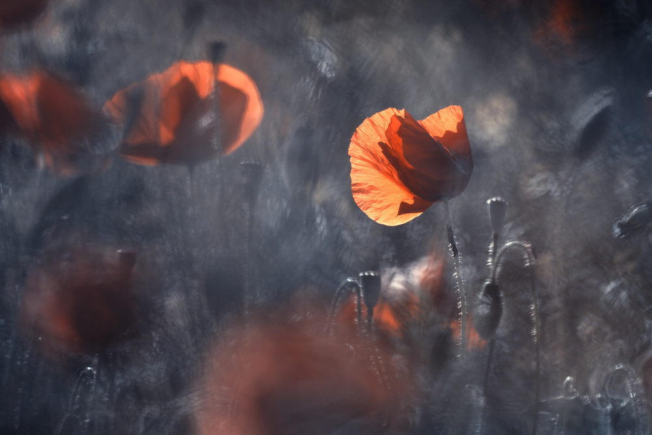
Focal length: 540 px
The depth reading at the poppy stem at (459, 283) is 234 mm.
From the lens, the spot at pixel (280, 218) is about 265 mm away.
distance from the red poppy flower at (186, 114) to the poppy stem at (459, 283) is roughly 149 mm
